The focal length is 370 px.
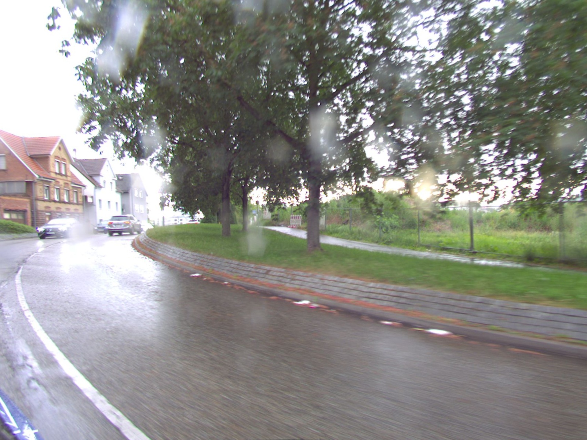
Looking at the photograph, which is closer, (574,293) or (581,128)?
(574,293)

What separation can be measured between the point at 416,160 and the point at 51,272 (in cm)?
1022

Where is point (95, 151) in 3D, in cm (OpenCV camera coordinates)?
(-976, -326, 1796)

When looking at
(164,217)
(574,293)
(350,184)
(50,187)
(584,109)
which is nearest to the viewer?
(574,293)

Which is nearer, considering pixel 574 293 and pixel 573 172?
pixel 574 293

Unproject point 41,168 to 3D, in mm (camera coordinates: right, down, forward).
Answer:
(-26608, -5236, 38488)

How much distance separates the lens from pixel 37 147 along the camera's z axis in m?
39.1

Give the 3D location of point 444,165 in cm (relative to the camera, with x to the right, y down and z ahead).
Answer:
(274, -95, 665)

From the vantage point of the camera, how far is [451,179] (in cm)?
720

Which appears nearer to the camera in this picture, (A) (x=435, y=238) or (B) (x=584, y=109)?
(B) (x=584, y=109)

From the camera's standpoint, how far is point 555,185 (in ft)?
30.7

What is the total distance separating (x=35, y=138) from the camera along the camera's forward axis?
133ft

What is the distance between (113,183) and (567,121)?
2239 inches

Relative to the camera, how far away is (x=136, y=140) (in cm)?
1615

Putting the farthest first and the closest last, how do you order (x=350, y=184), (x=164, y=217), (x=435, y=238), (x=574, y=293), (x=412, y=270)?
(x=164, y=217) > (x=435, y=238) > (x=350, y=184) > (x=412, y=270) > (x=574, y=293)

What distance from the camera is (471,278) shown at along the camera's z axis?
20.2ft

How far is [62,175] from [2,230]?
16172mm

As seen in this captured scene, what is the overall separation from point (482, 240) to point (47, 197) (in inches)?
1595

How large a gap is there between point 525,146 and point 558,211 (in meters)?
6.65

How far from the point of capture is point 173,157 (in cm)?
2156

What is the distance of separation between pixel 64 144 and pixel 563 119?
4638cm

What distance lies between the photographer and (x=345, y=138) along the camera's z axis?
34.0 ft

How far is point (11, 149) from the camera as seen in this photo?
3597 cm
